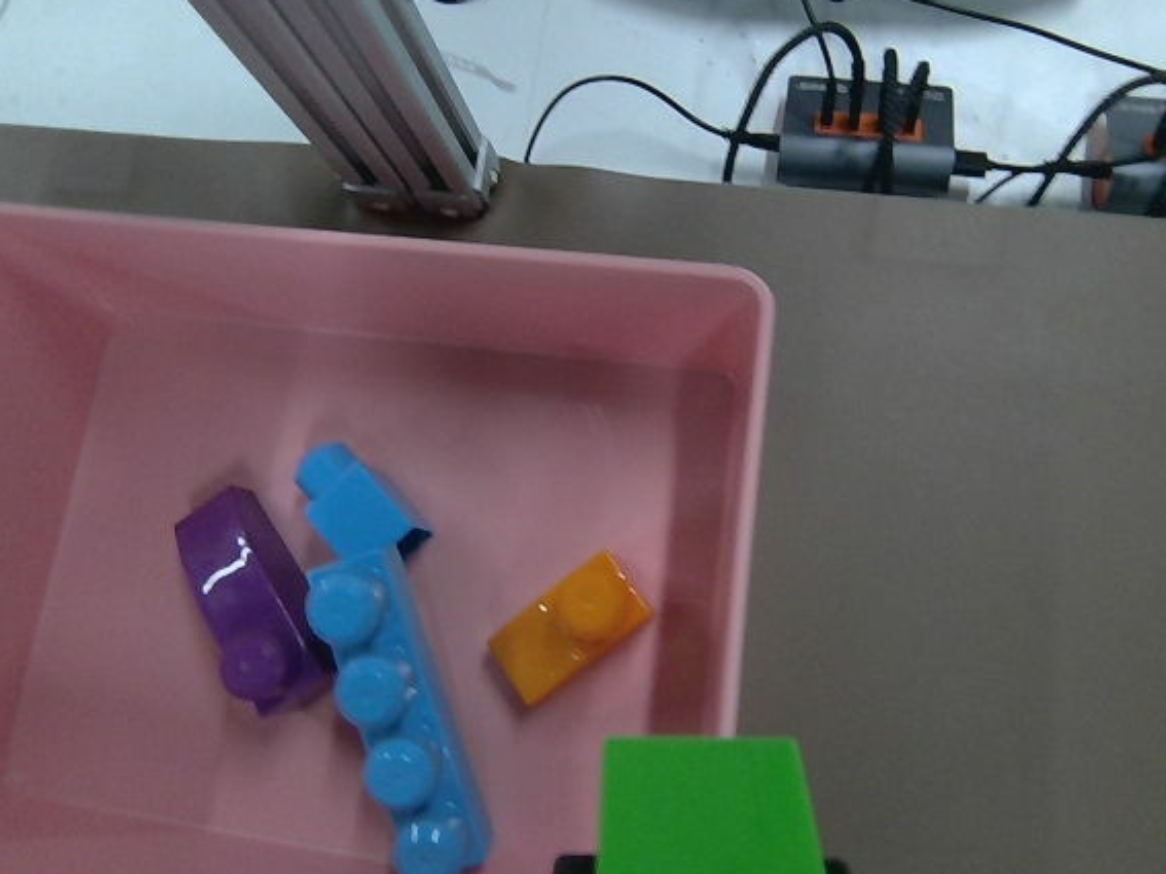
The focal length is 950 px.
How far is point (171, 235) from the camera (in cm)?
36.3
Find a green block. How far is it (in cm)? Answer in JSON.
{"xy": [706, 815], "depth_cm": 13.6}
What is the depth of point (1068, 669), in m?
0.38
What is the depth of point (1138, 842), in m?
0.36
